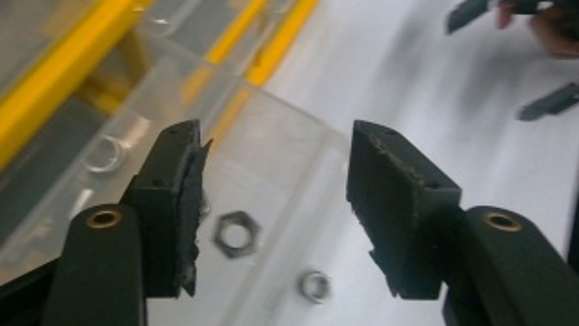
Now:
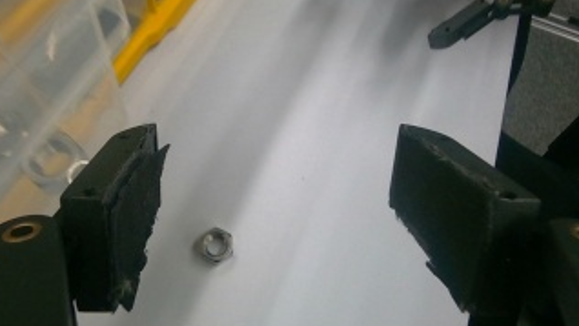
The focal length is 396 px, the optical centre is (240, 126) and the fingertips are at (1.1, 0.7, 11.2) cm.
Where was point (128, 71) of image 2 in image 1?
[231, 122]
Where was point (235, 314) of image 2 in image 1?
out of view
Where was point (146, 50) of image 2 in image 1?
[247, 100]
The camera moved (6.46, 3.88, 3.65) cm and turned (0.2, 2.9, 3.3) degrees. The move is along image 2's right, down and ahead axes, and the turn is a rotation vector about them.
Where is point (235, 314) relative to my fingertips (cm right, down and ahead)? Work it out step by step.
Match in image 1: out of view, so can't triangulate
Depth ≈ 24.4 cm
Right of the camera = (x - centre x) · depth / focal length = (235 - 240) · 24.4 / 396 = -0.3 cm
Down from the camera = (y - centre y) · depth / focal length = (314 - 126) · 24.4 / 396 = 11.6 cm
Offset = (right, down, depth) - fingertips = (-0.3, 11.6, 24.4) - (1.1, 0.7, 11.2) = (-1.4, 10.9, 13.2) cm
Between the fingers? no
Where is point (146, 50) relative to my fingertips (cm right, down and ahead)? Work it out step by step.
Match in image 1: (247, 100)
Lens distortion: small
Without the rotation = (247, 100) rotated by (-0.2, -2.9, -3.3) degrees = (225, 102)
Shift in x = 225 - 146 = 79 px
Pixels from centre = 225 - 240 = -15 px
Depth = (focal length · move right - pixels from centre · move ahead) / shift = (396 · 6.46 - (-15) · 3.65) / 79 = (2558.16 - (-54.75)) / 79 = 2612.91 / 79 = 33.1 cm
Right of the camera = (x - centre x) · depth / focal length = (146 - 240) · 33.1 / 396 = -7.9 cm
Down from the camera = (y - centre y) · depth / focal length = (50 - 126) · 33.1 / 396 = -6.4 cm
Offset = (right, down, depth) - fingertips = (-7.9, -6.4, 33.1) - (1.1, 0.7, 11.2) = (-9.0, -7.1, 21.9) cm
Between the fingers? no
